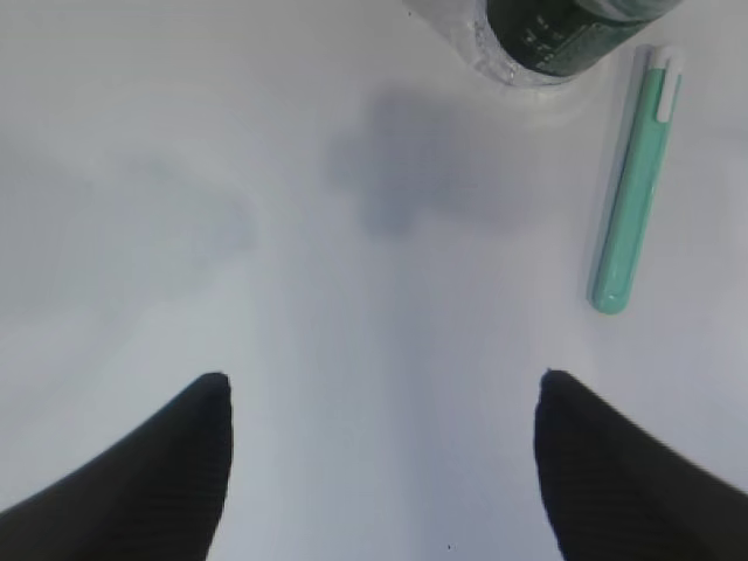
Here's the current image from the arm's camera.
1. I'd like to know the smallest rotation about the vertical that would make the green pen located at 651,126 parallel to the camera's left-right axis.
Approx. 77°
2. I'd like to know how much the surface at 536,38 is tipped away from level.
Approx. 89°
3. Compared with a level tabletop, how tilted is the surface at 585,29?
Approx. 88°
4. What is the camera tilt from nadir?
Approx. 7°
